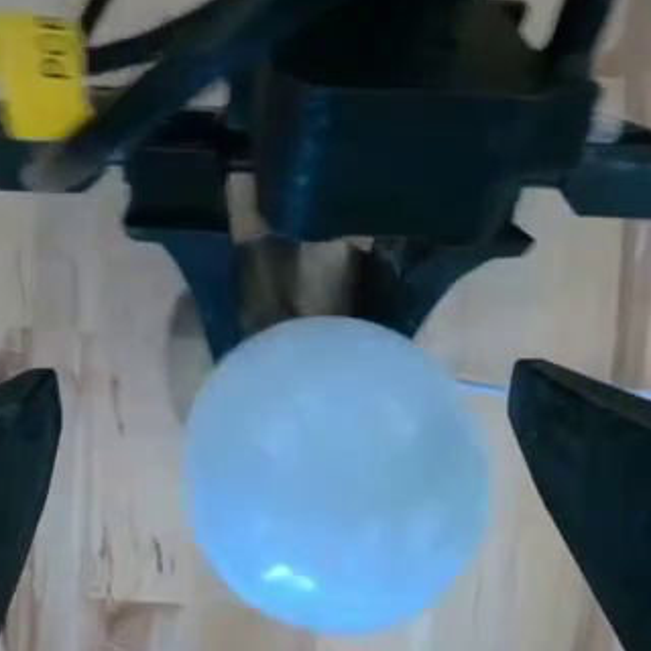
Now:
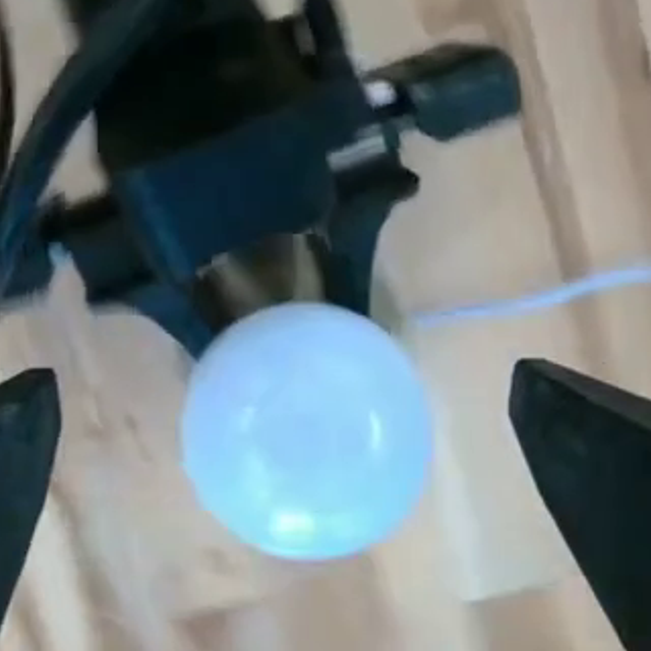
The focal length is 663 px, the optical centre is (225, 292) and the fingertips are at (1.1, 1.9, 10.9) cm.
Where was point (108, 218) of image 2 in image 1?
[198, 141]
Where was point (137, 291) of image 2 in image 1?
[190, 234]
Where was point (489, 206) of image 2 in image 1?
[566, 290]
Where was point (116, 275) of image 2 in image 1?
[175, 205]
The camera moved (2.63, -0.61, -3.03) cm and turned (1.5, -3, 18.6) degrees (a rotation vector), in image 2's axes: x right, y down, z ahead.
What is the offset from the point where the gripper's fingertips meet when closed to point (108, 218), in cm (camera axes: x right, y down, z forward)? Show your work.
Same point in image 1: (198, 141)
Lens distortion: small
Corrected for the turn = (198, 141) rotated by (-1.5, 3, -18.6) degrees = (189, 170)
Shift in x = 189 - 108 = 81 px
Pixels from centre = 189 - 225 = -36 px
Depth = (focal length · move right - pixels from centre · move ahead) / shift = (663 · 2.63 - (-36) · (-3.03)) / 81 = (1743.69 - 109.08) / 81 = 1634.61 / 81 = 20.2 cm
Right of the camera = (x - centre x) · depth / focal length = (108 - 225) · 20.2 / 663 = -3.6 cm
Down from the camera = (y - centre y) · depth / focal length = (218 - 292) · 20.2 / 663 = -2.3 cm
From the fingertips = (right, down, depth) - fingertips = (-3.6, -2.3, 20.2) - (1.1, 1.9, 10.9) = (-4.7, -4.2, 9.3) cm
Is that point where the fingertips would close? no
